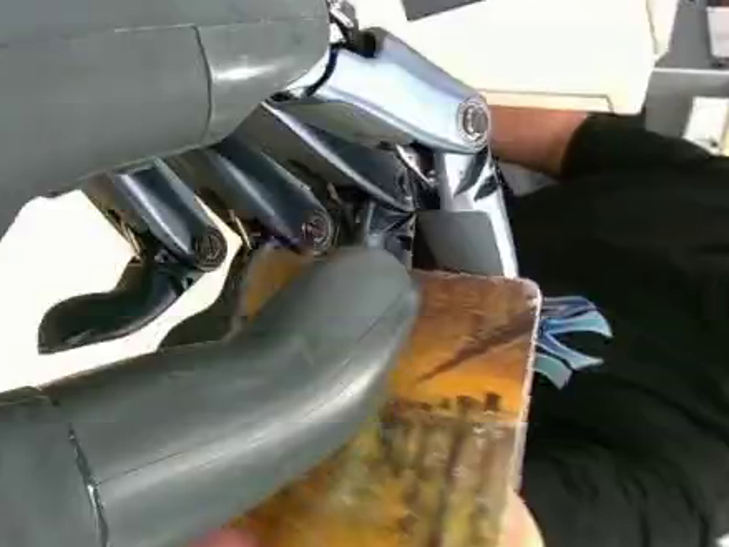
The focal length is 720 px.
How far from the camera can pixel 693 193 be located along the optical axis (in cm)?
64.5

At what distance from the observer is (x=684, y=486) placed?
522 mm

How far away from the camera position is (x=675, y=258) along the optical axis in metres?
0.606

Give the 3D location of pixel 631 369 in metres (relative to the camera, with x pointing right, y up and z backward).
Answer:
(0.219, -0.079, -0.575)

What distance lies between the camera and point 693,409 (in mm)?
547

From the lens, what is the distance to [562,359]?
1.942 ft

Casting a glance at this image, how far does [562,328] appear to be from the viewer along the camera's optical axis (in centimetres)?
59.7

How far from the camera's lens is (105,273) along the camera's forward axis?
0.475 m

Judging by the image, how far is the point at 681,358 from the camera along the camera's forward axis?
1.859 feet

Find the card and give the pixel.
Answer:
(439, 481)
